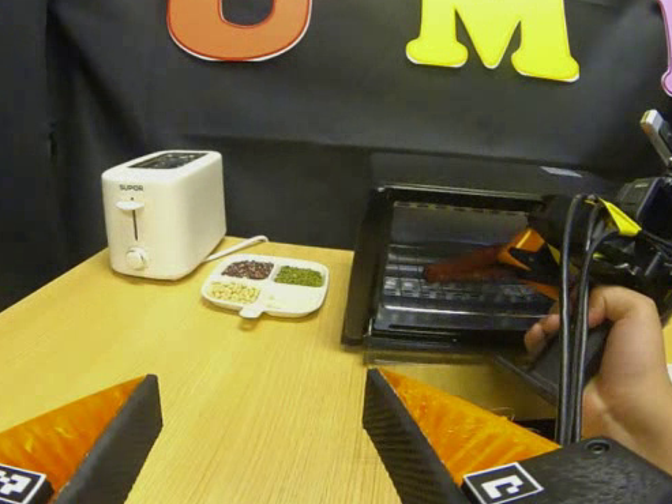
Pixel x=53, y=37 vs pixel x=503, y=443, which is nearer the lens?
pixel x=503, y=443
Find the distance between pixel x=314, y=79 and the camera. Roughly is fine.
approx. 693 millimetres
the camera and pixel x=562, y=8 less than 300 millimetres apart?
no
need distance pixel x=53, y=37 to pixel x=314, y=79
Roughly is fine.
approx. 518 millimetres
Less than 100 millimetres between the lens and pixel x=609, y=288?
no
How far into the scene is pixel x=475, y=105, counting from the camera? Roughly is fine.
approx. 699 millimetres
In this photo, does pixel x=251, y=89 lie less than 1000 millimetres from the point the shot was taken from?
yes
